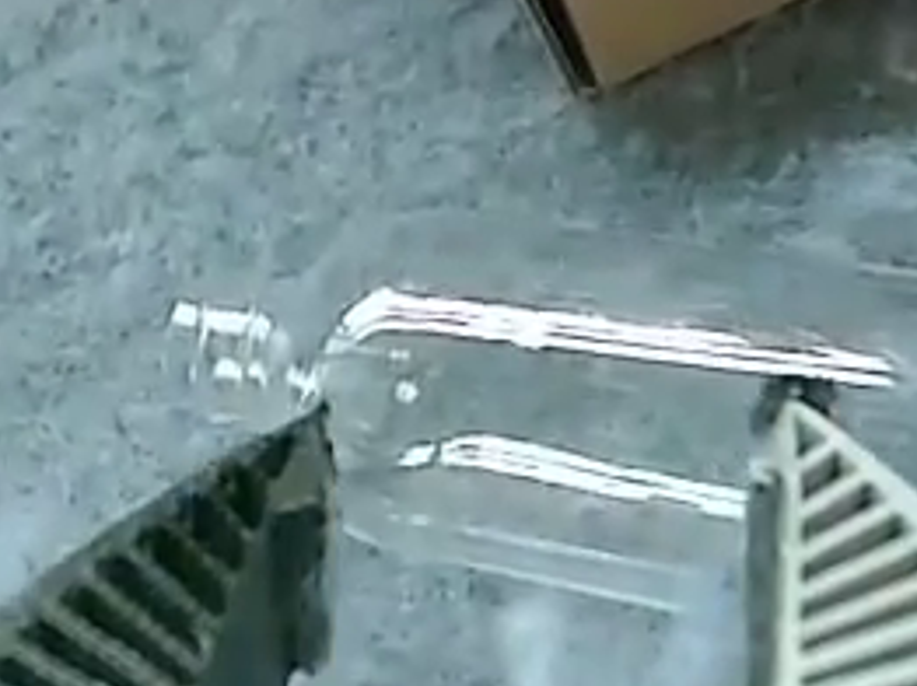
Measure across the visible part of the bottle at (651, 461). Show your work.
Actual span ≈ 4.6 cm
Edge pixels: (630, 604), (684, 248)
Span in pixels = √((684 - 630)² + (604 - 248)²) = 360 px
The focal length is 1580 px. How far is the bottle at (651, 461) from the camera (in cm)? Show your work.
Distance from the camera = focal length · actual span / span in pixels = 1580 · 4.6 / 360 = 20.2 cm
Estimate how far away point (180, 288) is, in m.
0.229
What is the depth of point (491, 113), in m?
0.223
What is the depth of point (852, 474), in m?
0.120
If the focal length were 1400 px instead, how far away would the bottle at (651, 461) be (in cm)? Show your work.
Distance from the camera = focal length · actual span / span in pixels = 1400 · 4.6 / 360 = 17.9 cm
